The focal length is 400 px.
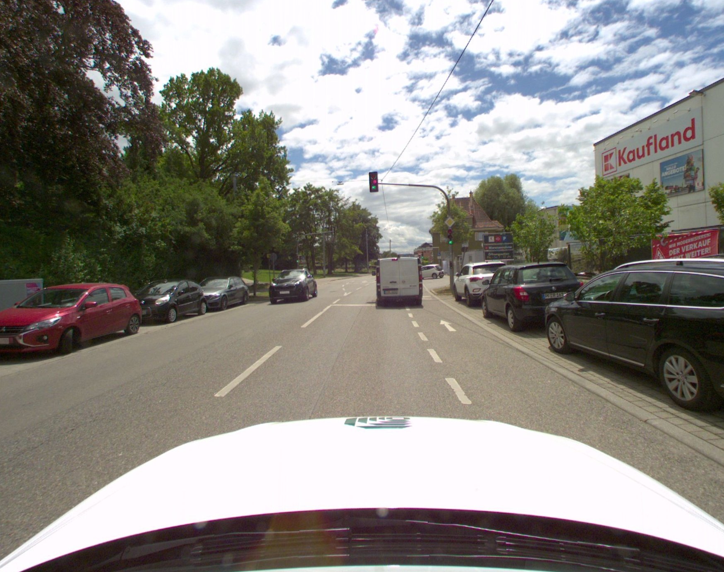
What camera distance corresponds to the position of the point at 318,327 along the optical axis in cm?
1041

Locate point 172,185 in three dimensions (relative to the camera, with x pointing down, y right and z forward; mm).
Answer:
(-6334, -12012, 25459)

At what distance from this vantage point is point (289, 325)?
35.5 feet

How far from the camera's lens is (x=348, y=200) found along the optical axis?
258ft

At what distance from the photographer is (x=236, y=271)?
29.6 m

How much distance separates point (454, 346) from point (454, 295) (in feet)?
39.6

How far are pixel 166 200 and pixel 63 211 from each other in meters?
6.94

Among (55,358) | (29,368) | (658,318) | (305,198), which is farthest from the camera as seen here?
(305,198)

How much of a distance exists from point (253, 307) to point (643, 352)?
50.9 feet

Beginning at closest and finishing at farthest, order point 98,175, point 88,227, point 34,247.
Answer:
point 34,247
point 88,227
point 98,175

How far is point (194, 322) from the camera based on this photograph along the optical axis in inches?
542

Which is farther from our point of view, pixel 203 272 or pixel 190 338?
pixel 203 272

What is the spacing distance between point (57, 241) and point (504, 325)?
52.1ft

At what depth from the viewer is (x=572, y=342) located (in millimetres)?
6253

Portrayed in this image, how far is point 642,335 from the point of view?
4522 millimetres

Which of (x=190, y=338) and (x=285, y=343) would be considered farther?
(x=190, y=338)

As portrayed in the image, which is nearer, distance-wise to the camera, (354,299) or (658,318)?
(658,318)

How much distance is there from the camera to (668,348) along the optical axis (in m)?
4.20

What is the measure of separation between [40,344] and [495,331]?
32.0ft

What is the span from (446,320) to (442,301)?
623 cm

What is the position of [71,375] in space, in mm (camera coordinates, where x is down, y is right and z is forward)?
(1395, -4653, 6650)

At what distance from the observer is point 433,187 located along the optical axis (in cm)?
2067

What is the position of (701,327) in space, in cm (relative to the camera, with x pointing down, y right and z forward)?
(38, 316, 367)
